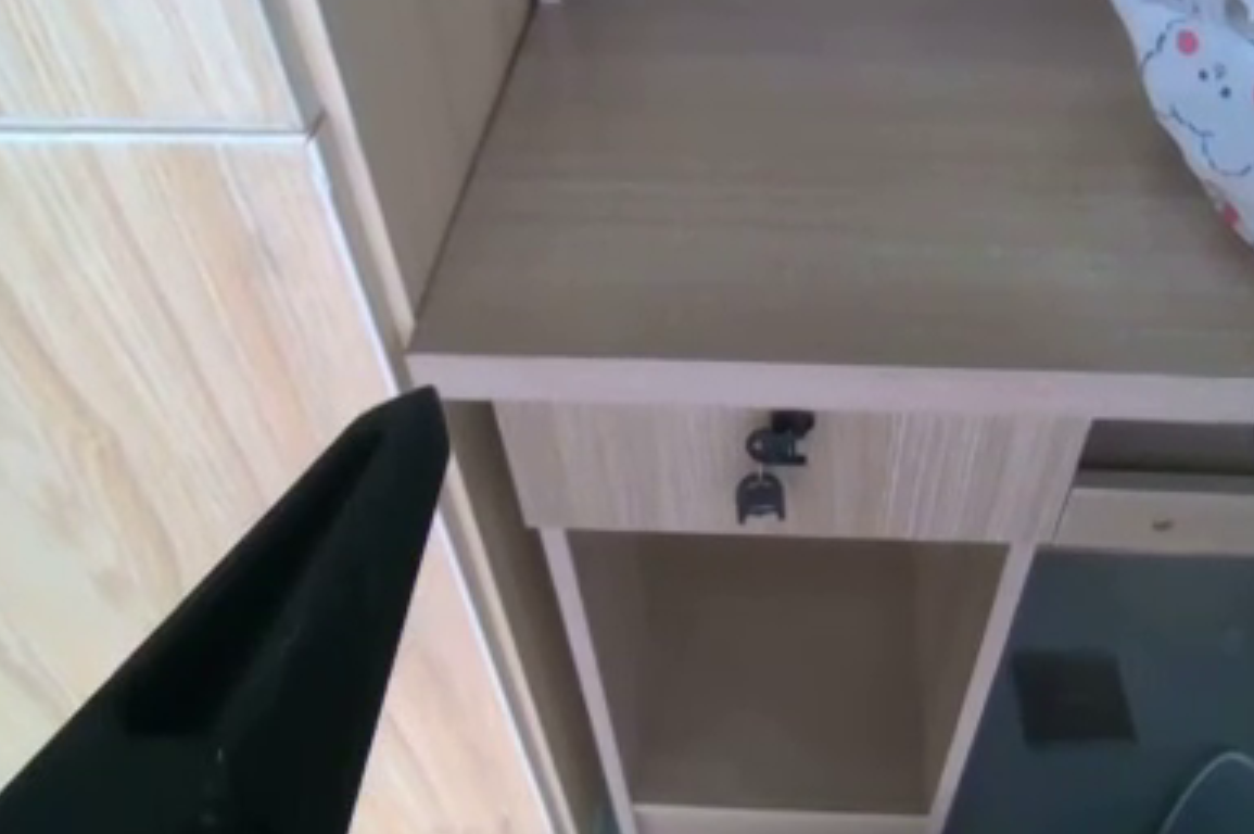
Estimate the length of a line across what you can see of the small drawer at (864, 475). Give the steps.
Physical size ≈ 28.9 cm
Opposite edges: (514, 465), (1071, 481)
Apparent size = √((1071 − 514)² + (481 − 465)²) = 557 px
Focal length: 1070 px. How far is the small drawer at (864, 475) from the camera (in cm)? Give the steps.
Depth = focal length × physical size / apparent size = 1070 × 28.9 / 557 = 55.5 cm
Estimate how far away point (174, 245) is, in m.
0.44
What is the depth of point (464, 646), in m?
0.67
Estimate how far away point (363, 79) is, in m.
0.42
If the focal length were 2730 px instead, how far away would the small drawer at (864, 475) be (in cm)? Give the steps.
Depth = focal length × physical size / apparent size = 2730 × 28.9 / 557 = 141.6 cm
